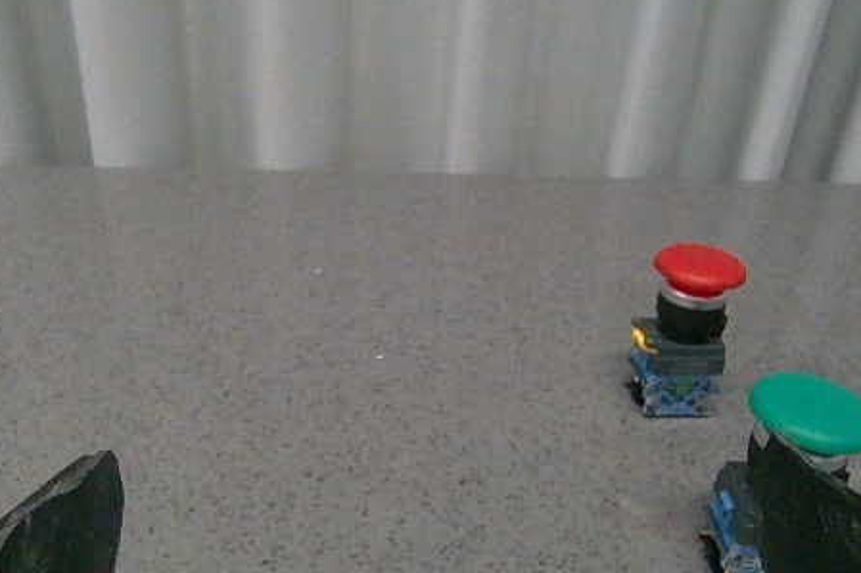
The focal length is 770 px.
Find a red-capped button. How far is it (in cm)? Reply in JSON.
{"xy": [697, 269], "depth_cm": 33.1}
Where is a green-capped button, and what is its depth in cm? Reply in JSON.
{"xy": [812, 411], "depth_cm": 24.4}
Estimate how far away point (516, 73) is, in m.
0.630
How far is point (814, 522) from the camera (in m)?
0.086
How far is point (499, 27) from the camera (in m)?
0.604
